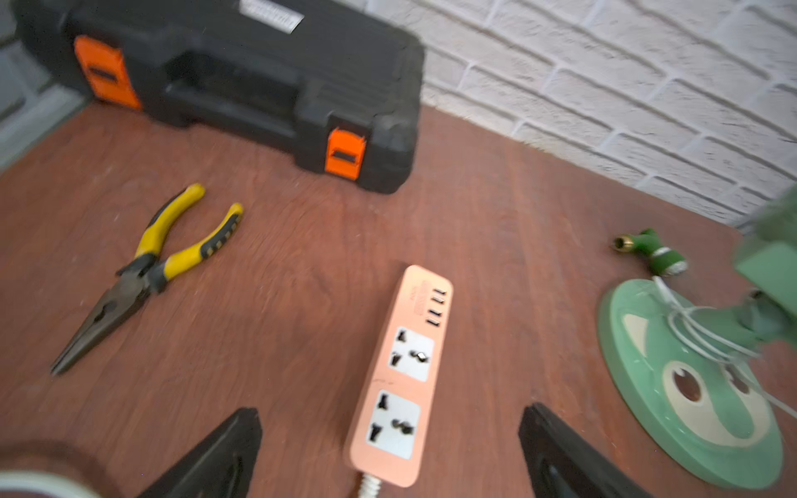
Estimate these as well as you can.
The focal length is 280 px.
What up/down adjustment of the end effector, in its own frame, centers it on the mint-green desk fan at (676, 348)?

The up/down move of the end effector in its own frame that lines it up with the mint-green desk fan at (676, 348) is 14.2 centimeters down.

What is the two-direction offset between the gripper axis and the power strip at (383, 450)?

Adjust 0.7 centimeters to the left and 10.7 centimeters down.

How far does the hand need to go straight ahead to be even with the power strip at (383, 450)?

About 5.0 centimeters along the axis.

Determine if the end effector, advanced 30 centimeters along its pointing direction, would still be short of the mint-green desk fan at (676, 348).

no

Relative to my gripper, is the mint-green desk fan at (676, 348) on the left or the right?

I'd say right.

